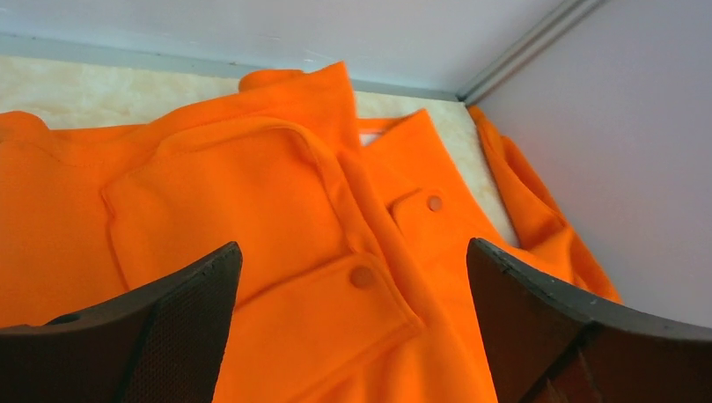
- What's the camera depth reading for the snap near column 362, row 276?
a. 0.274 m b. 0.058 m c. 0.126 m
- a. 0.274 m
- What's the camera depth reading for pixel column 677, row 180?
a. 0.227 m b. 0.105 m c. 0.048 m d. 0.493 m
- d. 0.493 m
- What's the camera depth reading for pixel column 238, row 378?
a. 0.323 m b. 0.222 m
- b. 0.222 m
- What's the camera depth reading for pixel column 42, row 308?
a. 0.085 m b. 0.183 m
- b. 0.183 m
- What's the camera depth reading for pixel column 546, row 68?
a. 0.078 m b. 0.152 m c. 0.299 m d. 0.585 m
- d. 0.585 m
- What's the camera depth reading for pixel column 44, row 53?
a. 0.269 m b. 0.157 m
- a. 0.269 m
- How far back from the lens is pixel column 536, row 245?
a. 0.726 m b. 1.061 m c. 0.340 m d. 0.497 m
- d. 0.497 m
